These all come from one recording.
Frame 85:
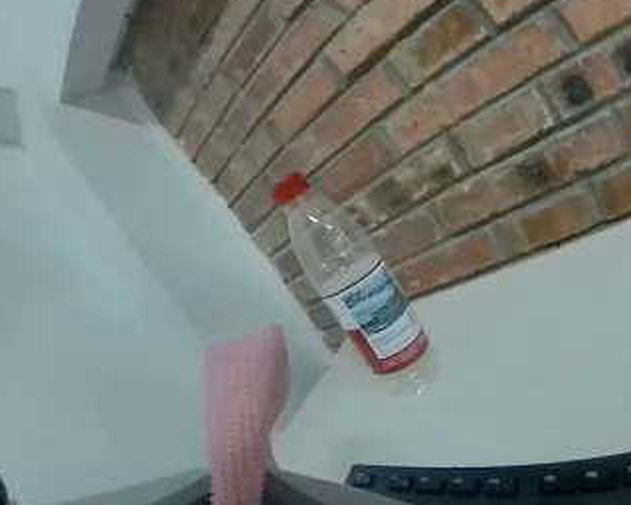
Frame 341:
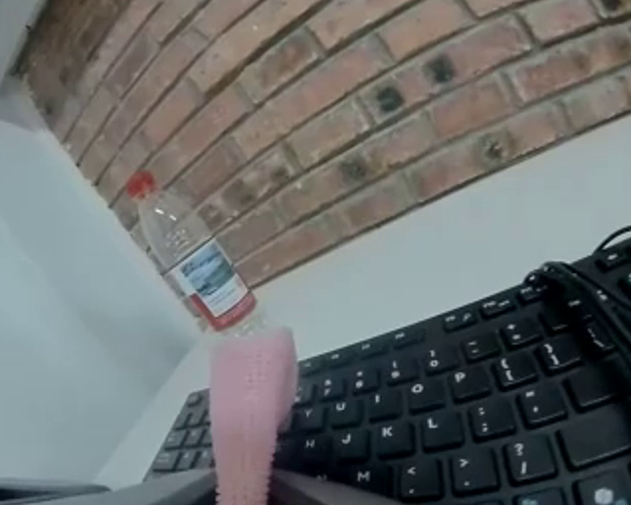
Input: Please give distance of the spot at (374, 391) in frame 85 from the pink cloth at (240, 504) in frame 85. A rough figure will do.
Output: Approximately 11 inches
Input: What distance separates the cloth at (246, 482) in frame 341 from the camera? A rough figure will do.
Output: Approximately 3 inches
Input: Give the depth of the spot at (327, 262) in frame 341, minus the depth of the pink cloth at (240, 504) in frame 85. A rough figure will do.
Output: 15 inches
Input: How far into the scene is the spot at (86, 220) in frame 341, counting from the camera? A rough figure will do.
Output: Approximately 19 inches
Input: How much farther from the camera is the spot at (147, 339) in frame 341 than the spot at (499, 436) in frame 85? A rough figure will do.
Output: 13 inches
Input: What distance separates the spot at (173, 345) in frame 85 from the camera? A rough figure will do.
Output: Approximately 16 inches
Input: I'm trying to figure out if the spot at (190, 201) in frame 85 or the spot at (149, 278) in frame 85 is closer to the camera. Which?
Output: The spot at (149, 278) in frame 85
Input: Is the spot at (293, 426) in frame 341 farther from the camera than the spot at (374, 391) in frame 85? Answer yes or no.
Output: No
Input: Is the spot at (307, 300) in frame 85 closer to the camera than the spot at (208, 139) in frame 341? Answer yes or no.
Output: No
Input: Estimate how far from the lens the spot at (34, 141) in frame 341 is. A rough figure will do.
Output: Approximately 18 inches
